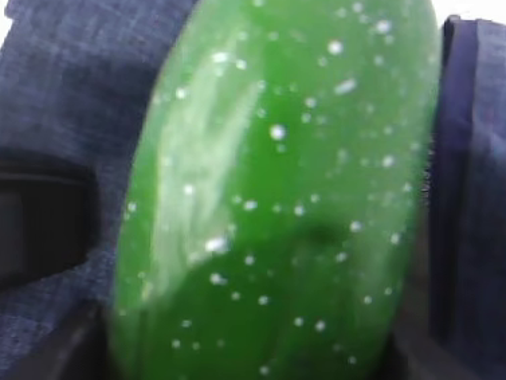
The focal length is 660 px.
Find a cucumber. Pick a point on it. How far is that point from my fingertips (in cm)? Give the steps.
Where the fingertips would meet: at (230, 342), depth ~ 12.1 cm
Cucumber: at (279, 168), depth ~ 8.2 cm
Forward = object depth - fingertip depth = 8.2 - 12.1 = -3.9 cm
Right of the fingertips ~ 0.7 cm
Down from the fingertips ~ -3.0 cm
Total distance = sqrt(forward**2 + right**2 + down**2) = sqrt((-3.9)**2 + 0.7**2 + (-3.0)**2) = 5.0 cm
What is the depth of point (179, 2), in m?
0.13
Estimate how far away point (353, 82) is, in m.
0.08
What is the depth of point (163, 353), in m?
0.09
